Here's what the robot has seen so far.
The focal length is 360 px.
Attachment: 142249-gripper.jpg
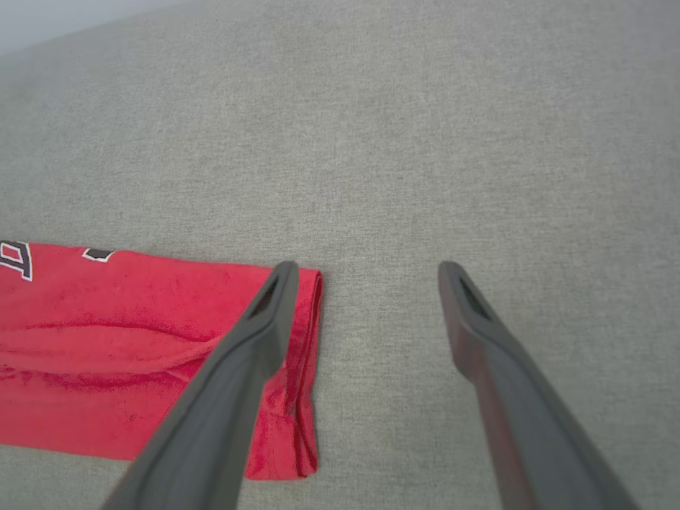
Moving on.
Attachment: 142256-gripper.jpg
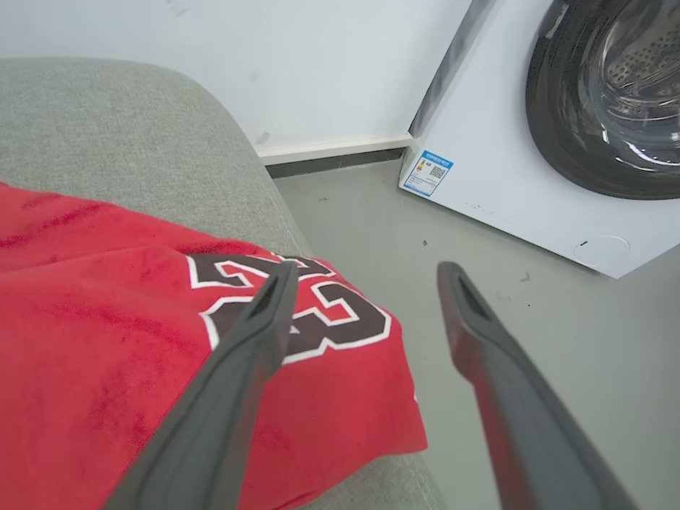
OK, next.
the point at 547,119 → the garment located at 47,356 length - 28.6 inches
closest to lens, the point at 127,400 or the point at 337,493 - The point at 127,400
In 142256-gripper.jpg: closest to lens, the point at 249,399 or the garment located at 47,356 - The point at 249,399
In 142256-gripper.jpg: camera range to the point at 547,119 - 23.7 inches
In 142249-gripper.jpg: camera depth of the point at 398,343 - 8.1 inches
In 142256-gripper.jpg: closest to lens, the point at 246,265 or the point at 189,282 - The point at 189,282
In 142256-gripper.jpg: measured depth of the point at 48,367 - 4.9 inches
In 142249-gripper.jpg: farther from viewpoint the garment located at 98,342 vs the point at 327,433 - The garment located at 98,342
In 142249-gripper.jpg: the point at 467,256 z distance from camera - 8.2 inches
